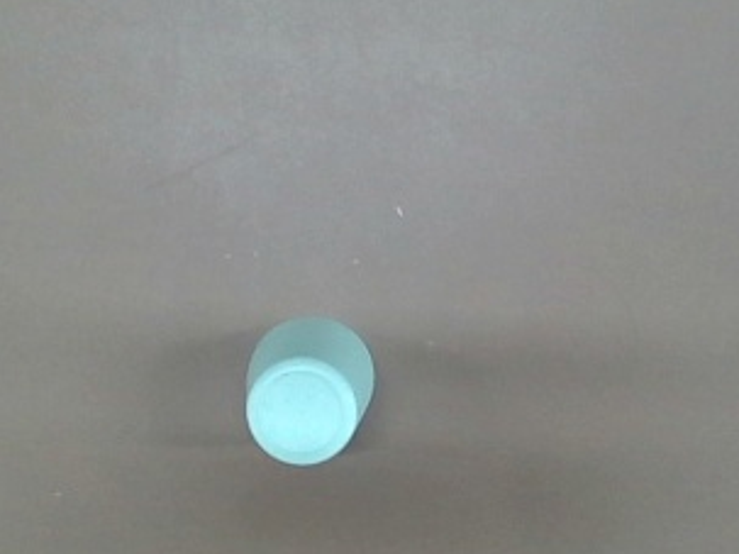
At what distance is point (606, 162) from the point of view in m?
0.554

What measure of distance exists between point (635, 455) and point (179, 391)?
0.909 ft

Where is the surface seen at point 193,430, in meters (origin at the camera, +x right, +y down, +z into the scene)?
(-0.107, 0.093, 0.570)

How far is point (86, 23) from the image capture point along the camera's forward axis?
543 millimetres

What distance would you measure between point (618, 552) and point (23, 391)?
1.230ft

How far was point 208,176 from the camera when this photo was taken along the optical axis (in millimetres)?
553

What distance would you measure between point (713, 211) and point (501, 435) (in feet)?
0.596

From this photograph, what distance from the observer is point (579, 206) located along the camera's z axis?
0.556m

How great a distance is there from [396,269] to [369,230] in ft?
0.092

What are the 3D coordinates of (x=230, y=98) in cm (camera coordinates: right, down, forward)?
(-8.1, -10.4, 54.8)

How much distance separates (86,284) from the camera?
0.560 m

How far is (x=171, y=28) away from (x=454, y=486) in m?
0.320

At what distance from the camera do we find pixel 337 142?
21.72 inches

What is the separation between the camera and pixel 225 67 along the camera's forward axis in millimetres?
546

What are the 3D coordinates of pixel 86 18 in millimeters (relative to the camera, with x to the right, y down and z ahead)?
(-165, -151, 543)

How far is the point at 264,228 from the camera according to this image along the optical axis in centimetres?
55.7

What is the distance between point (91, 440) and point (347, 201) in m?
0.213

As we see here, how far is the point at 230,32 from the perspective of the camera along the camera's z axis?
0.544 meters
